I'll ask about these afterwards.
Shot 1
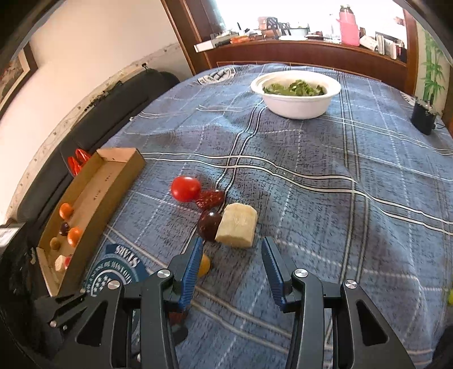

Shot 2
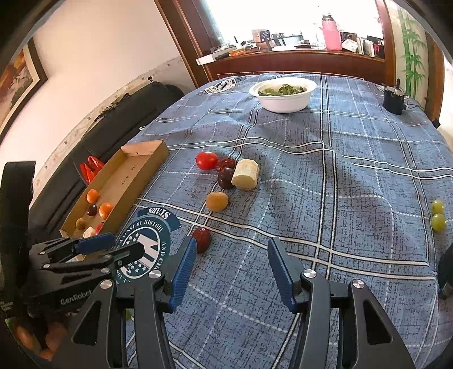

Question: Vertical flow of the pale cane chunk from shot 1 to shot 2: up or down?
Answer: Up

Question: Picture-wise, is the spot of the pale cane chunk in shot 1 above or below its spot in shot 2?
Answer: Below

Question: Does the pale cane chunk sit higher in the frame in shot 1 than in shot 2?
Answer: No

